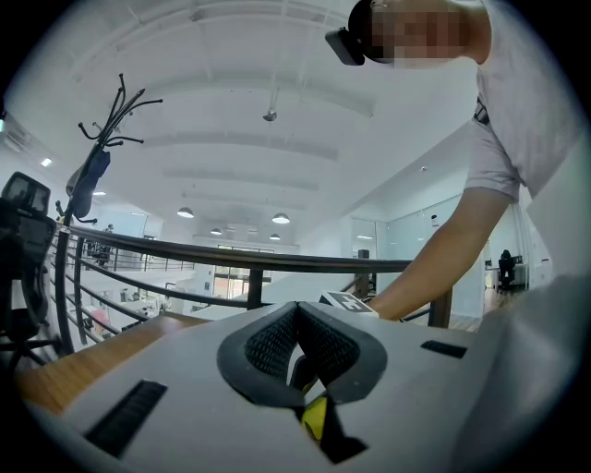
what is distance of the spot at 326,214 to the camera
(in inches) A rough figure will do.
185
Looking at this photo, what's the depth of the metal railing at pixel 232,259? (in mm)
566
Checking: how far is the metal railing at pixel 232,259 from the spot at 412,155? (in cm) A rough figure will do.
261
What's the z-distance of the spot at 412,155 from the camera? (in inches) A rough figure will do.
62
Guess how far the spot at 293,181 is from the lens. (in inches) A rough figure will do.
195
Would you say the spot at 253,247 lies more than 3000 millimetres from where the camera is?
Yes
